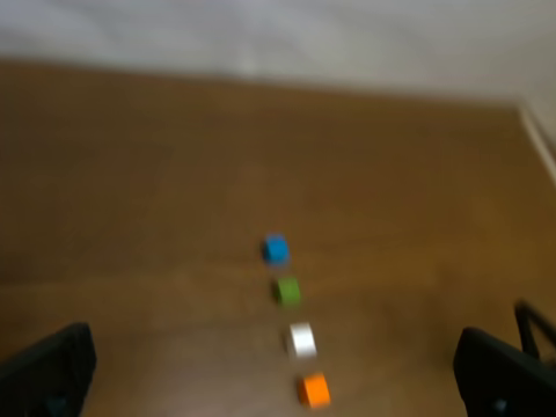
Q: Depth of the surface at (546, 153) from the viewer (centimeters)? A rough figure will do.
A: Roughly 95 cm
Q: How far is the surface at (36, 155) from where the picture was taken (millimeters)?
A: Roughly 506 mm
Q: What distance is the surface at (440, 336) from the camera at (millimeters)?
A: Roughly 552 mm
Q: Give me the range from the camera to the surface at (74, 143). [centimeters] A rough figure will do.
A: Roughly 54 cm
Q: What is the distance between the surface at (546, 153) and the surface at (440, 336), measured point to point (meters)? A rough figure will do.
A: Roughly 0.67 m
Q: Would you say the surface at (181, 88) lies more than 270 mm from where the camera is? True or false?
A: True
